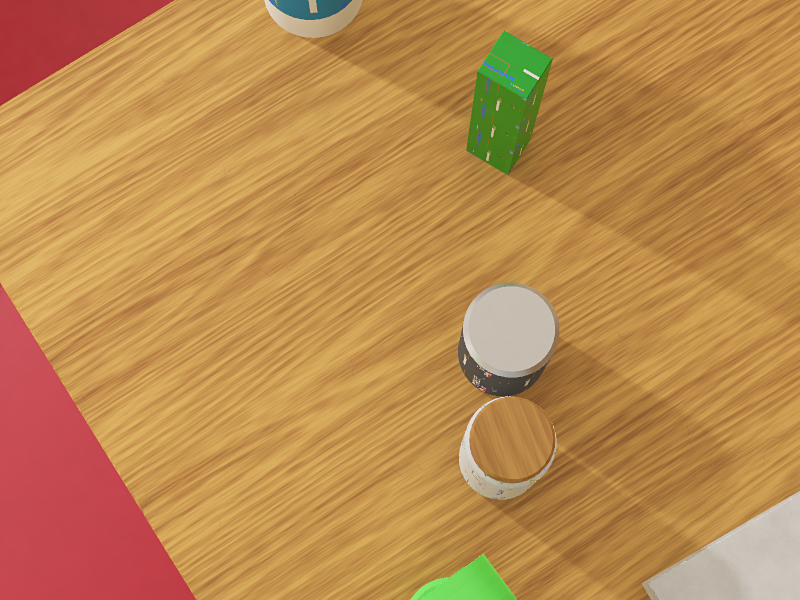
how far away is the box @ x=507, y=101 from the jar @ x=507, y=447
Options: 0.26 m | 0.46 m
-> 0.26 m
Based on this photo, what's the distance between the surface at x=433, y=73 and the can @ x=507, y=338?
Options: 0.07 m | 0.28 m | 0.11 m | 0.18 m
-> 0.28 m
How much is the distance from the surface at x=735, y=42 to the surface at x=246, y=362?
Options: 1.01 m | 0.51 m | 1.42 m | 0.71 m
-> 0.51 m
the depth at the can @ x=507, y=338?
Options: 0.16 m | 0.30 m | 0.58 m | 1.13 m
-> 1.13 m
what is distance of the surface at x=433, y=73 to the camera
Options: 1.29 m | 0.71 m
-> 1.29 m
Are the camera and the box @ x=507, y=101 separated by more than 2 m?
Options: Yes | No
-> No
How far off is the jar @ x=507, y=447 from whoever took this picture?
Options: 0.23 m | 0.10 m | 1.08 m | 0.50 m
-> 1.08 m
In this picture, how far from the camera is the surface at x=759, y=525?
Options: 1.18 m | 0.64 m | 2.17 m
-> 1.18 m
